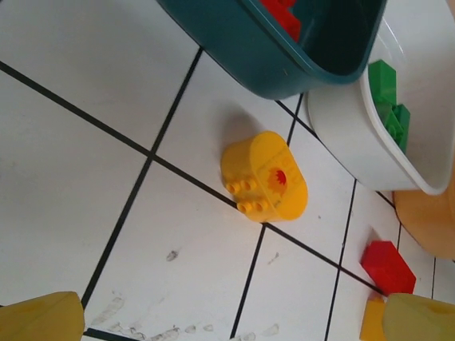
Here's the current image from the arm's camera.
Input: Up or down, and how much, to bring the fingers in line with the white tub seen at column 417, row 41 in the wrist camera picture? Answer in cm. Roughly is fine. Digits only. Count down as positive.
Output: -7
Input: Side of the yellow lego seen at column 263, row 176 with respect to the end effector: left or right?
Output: right
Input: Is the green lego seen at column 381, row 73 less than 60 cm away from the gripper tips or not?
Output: Yes
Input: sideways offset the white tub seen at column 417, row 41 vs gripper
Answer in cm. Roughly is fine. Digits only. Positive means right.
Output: 23
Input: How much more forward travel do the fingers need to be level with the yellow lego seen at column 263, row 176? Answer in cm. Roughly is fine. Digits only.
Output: 11
